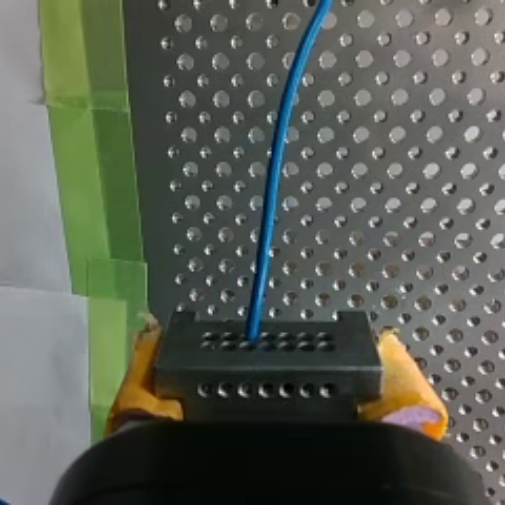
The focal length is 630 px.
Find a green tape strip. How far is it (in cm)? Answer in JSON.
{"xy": [93, 158], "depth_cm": 38.4}
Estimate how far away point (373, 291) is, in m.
0.39
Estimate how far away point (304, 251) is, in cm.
38.4
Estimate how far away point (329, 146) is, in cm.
36.2
